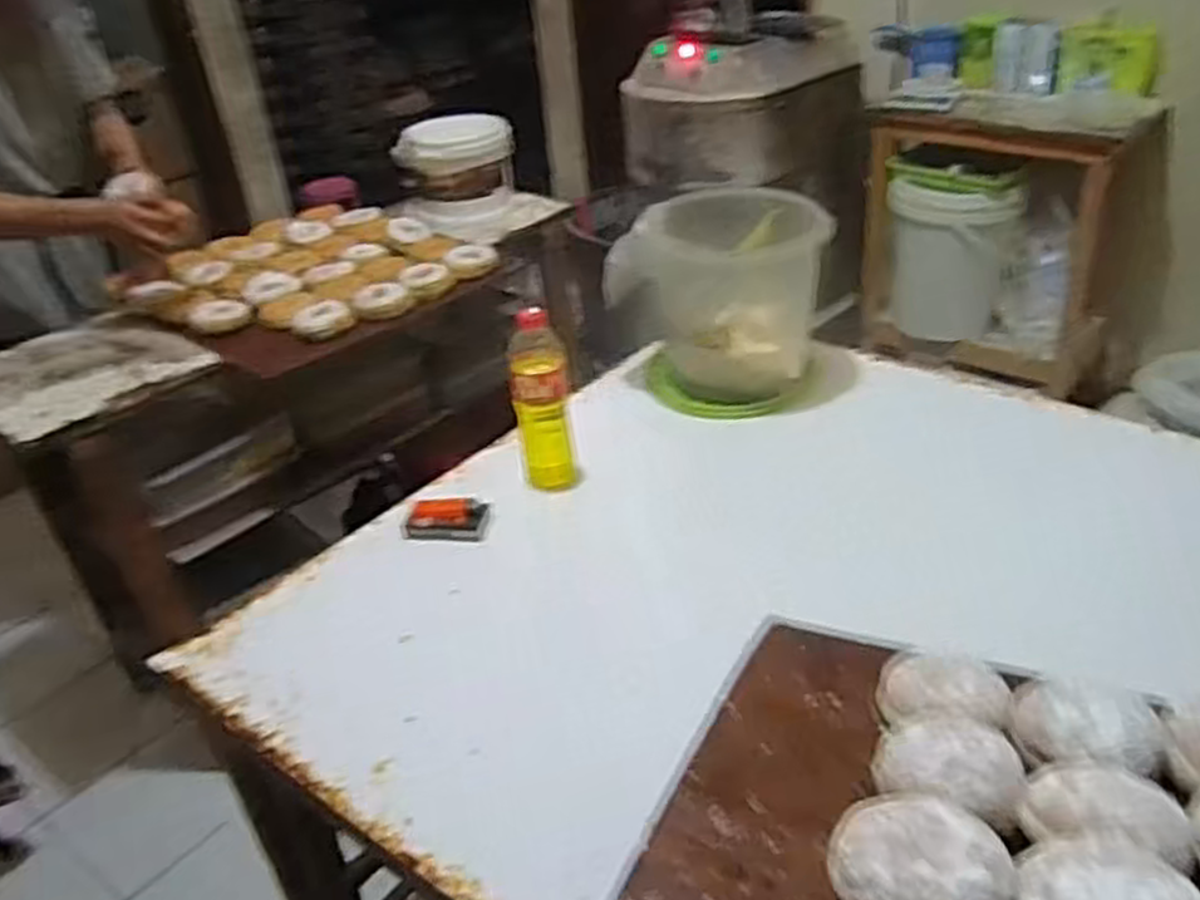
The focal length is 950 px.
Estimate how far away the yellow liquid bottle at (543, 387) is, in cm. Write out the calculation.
Edges: (531, 305), (550, 492)
True size ≈ 22.9 cm
Apparent size = √((550 - 531)² + (492 - 305)²) = 188 px
Depth = focal length · true size / apparent size = 950 · 22.9 / 188 = 115.7 cm
